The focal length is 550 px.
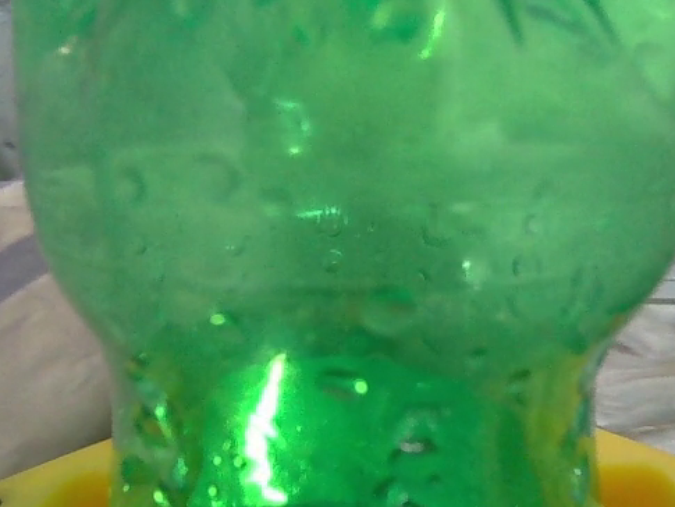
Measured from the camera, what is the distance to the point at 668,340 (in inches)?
20.37

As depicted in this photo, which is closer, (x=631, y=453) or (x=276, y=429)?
(x=276, y=429)

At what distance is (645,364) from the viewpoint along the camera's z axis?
50.3 centimetres

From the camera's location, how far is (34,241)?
0.24m

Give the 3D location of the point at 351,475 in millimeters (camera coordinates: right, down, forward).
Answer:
(1, 18, 44)

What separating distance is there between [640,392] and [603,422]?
51 millimetres

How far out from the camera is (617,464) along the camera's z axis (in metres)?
0.07

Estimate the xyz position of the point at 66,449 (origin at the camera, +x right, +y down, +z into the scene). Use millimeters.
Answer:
(-162, 116, 330)

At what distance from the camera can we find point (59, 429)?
31.9cm

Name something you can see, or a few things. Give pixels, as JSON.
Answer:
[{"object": "green bottle", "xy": [359, 223]}]

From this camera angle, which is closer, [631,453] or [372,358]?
[372,358]

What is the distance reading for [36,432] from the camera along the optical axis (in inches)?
11.94

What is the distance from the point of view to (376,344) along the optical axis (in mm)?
50

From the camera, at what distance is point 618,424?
47.1 centimetres

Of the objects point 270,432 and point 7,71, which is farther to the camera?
point 7,71
